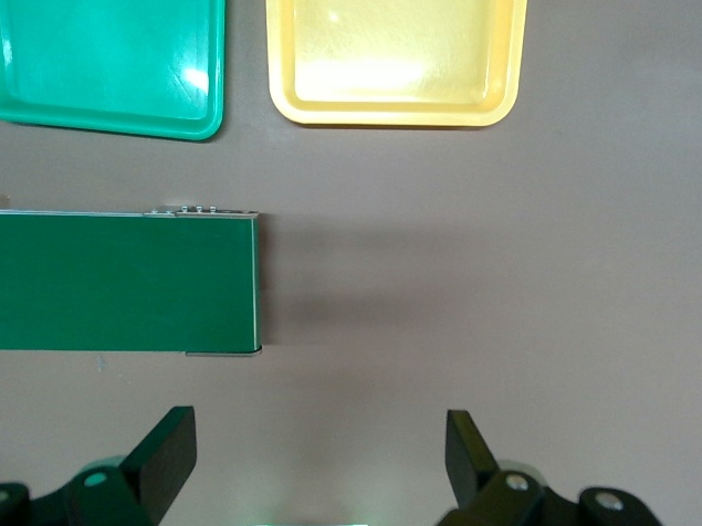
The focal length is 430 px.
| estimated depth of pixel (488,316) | 54.7cm. |
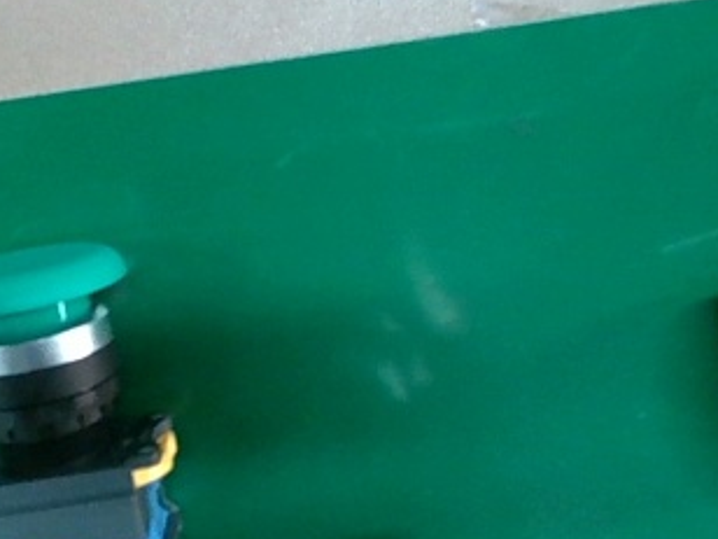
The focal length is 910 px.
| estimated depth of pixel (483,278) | 18.2cm. |
